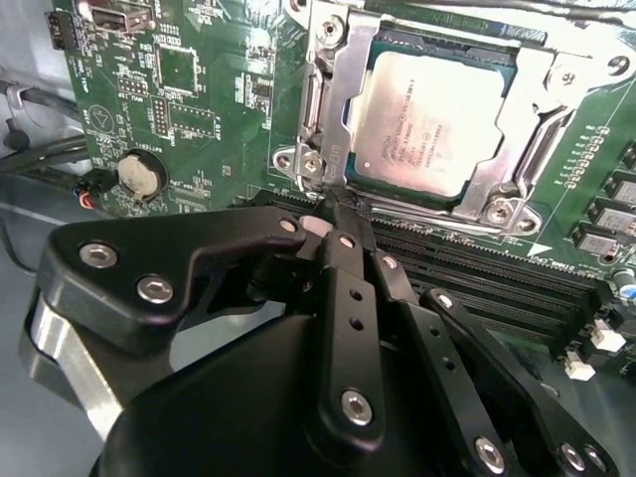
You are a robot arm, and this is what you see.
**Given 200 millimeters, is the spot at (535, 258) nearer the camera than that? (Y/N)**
Y

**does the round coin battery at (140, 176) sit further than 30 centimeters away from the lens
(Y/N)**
N

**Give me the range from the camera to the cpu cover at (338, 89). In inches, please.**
~5.0 inches

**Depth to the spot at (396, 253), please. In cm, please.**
~16.4 centimeters

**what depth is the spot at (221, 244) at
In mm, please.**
~89 millimeters

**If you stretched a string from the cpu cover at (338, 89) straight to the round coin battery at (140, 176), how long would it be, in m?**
~0.099 meters

